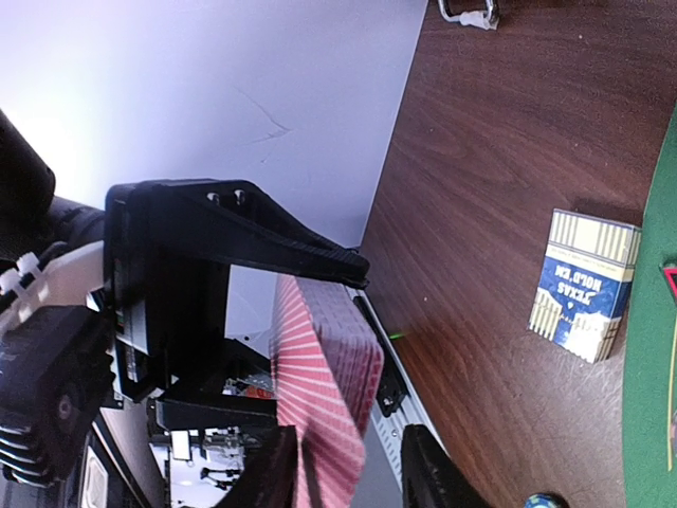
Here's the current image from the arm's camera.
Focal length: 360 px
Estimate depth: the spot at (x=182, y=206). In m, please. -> 0.114 m
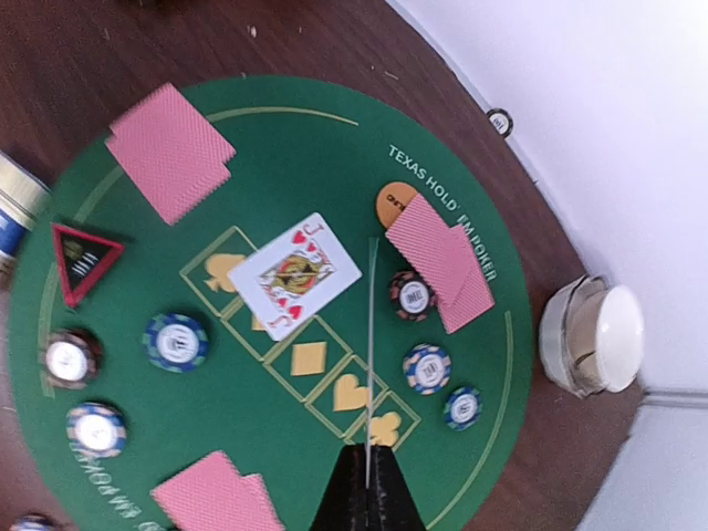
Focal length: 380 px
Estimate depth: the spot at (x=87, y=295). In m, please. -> 0.219 m
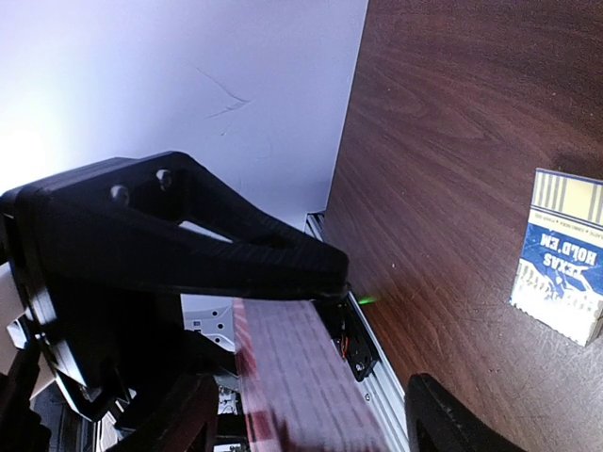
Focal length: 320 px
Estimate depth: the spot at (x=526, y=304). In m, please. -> 0.166 m
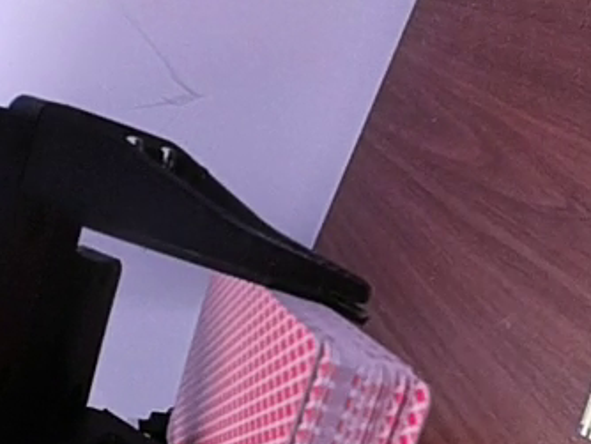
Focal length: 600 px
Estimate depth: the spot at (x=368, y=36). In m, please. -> 0.546 m
